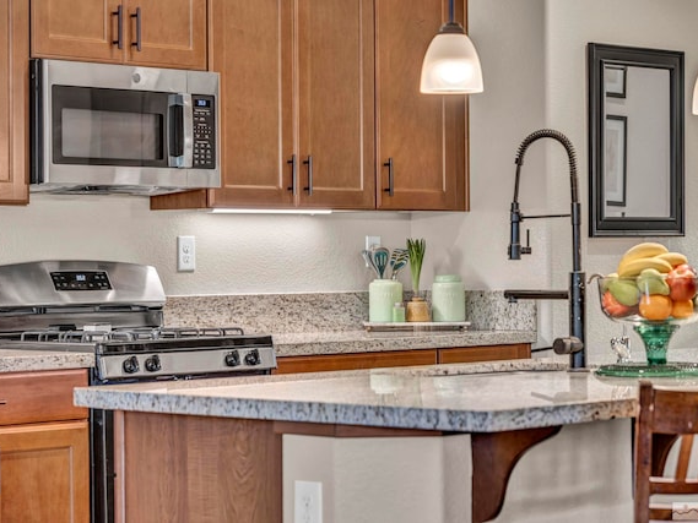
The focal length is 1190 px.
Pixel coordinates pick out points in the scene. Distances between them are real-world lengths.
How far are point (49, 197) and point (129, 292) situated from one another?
16.6 inches

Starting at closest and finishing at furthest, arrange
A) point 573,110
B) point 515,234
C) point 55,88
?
point 515,234, point 55,88, point 573,110

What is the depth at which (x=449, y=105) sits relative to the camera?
457 centimetres

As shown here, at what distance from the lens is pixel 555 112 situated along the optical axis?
4.38 m

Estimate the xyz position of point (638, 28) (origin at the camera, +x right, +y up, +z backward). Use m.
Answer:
(1.12, 0.90, -4.61)

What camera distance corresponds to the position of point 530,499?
2131mm

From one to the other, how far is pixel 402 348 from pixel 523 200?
803 millimetres

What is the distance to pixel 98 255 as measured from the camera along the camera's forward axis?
4153mm

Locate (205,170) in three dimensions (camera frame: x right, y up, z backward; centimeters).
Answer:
(-48, 31, -399)

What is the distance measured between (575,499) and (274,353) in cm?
176

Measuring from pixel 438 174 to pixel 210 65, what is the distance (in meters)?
1.01

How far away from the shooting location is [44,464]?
3.36 meters

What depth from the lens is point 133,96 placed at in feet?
12.8

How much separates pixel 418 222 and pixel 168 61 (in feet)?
4.47

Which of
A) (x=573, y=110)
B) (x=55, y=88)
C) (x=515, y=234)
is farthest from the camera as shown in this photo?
(x=573, y=110)

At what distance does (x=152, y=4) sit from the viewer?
393 centimetres

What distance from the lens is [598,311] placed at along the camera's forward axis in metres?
4.53

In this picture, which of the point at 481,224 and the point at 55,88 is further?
the point at 481,224

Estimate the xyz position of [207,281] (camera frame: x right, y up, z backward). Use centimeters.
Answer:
(-52, -7, -439)

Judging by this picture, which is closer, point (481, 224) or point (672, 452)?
point (672, 452)

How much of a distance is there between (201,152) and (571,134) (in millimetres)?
1386

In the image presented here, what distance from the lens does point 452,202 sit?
4.58 meters

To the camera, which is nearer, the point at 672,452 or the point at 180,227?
the point at 672,452
